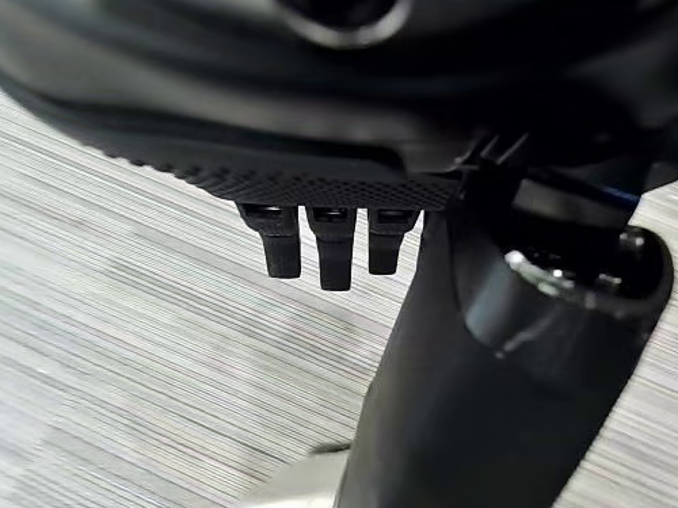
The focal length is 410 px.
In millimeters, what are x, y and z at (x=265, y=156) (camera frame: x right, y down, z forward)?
(-12, -16, 73)

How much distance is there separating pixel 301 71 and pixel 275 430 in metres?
0.56

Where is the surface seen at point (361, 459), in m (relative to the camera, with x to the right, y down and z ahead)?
(0.007, 0.059, 0.116)

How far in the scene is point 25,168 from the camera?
72.8cm

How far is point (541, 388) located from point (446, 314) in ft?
0.07

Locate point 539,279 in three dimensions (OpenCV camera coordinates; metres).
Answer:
(0.033, 0.004, 0.066)

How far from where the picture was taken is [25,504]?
54.4cm

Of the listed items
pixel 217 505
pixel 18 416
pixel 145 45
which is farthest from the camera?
pixel 18 416

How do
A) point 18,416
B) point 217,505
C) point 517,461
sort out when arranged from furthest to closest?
point 18,416 > point 217,505 > point 517,461

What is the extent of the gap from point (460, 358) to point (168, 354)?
0.59 metres

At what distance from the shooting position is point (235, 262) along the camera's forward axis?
2.156 ft

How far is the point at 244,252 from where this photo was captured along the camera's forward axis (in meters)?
0.66

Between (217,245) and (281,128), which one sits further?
(217,245)

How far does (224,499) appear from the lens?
1.678 ft

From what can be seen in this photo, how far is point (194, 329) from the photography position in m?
0.61

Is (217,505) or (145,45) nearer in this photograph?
(145,45)

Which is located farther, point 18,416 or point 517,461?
point 18,416

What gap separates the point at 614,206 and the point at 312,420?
549 mm

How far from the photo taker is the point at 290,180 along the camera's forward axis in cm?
8.3

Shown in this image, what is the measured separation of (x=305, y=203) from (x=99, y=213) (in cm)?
70.1

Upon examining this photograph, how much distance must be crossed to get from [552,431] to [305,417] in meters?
0.53

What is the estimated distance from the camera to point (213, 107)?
6.3 cm

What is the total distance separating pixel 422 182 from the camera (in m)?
0.08
